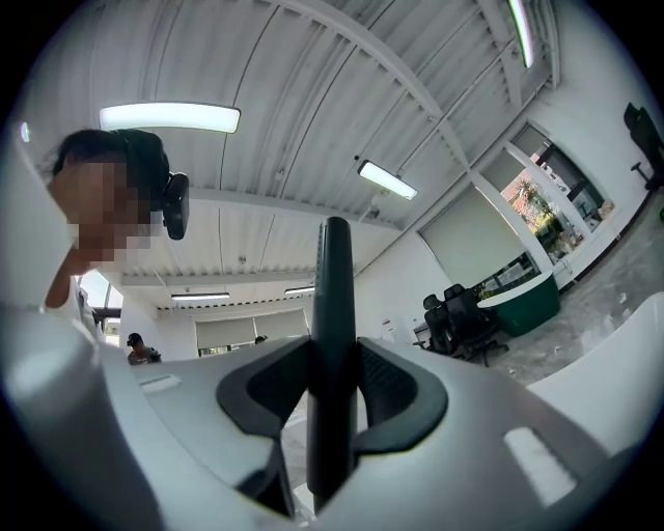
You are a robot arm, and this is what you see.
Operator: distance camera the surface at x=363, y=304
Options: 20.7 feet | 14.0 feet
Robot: 14.0 feet
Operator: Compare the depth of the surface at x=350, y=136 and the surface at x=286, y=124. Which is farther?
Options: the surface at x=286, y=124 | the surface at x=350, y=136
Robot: the surface at x=350, y=136
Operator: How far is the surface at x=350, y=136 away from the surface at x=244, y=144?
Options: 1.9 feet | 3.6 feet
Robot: 3.6 feet
